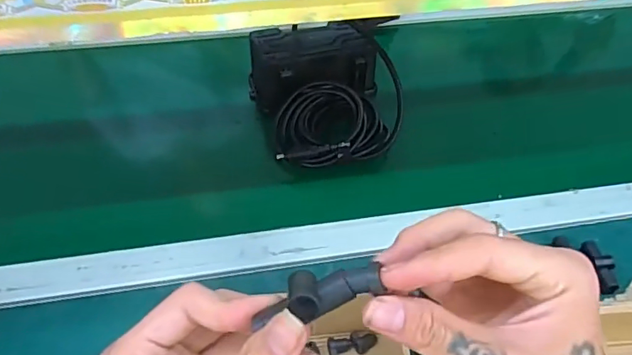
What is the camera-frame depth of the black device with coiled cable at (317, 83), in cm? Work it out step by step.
Edge pixels: (249, 93), (402, 94)
Actual size parallel to the image plane ≈ 19.9 cm
Apparent size = √((402 - 249)² + (94 - 93)²) = 153 px
Focal length ≈ 470 px
Depth = focal length · actual size / apparent size = 470 · 19.9 / 153 = 61.1 cm
